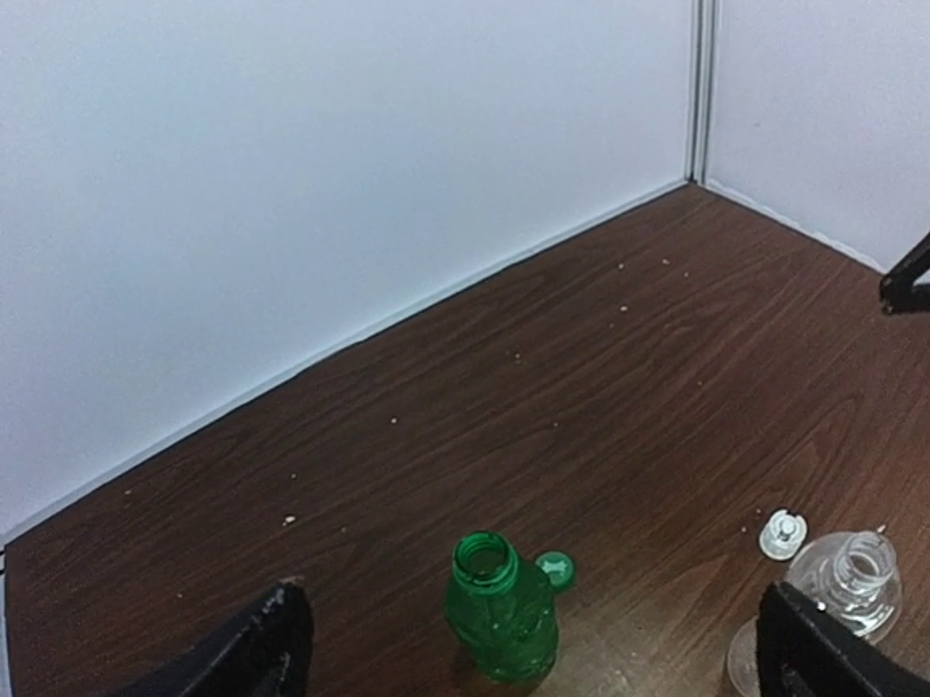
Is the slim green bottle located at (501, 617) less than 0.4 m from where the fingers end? yes
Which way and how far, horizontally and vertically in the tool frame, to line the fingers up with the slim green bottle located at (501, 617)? left 0.015 m; down 0.139 m
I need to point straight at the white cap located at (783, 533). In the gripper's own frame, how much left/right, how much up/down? right 0.189 m; down 0.194 m
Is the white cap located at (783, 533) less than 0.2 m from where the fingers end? no
